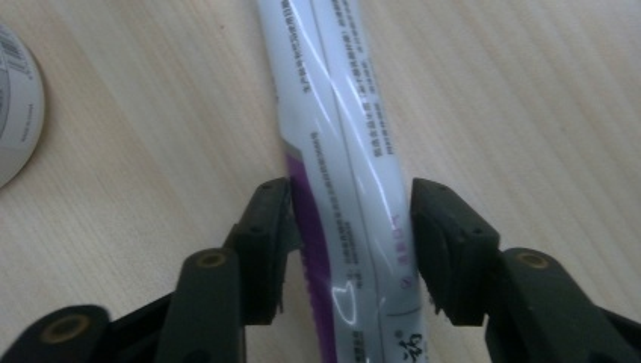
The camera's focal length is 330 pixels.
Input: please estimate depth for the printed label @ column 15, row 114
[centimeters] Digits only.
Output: 10.1
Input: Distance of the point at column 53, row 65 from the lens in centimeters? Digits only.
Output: 11.6
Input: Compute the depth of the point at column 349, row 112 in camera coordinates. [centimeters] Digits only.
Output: 9.3
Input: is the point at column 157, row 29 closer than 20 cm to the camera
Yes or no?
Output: yes
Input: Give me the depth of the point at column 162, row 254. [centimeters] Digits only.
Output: 11.7
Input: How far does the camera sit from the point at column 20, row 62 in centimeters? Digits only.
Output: 10.5
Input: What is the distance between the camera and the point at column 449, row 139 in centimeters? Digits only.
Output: 12.3
